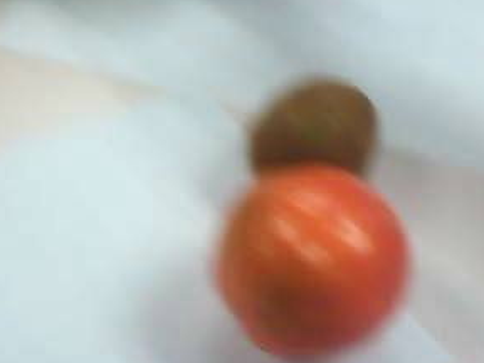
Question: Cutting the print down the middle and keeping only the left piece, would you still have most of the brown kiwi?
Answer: no

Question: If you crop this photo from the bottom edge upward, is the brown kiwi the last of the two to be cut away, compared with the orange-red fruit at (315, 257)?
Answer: yes

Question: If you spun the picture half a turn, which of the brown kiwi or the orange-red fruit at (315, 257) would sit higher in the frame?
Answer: the orange-red fruit

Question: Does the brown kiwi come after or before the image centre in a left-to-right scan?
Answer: after

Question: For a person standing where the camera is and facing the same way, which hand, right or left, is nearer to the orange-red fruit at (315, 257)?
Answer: right

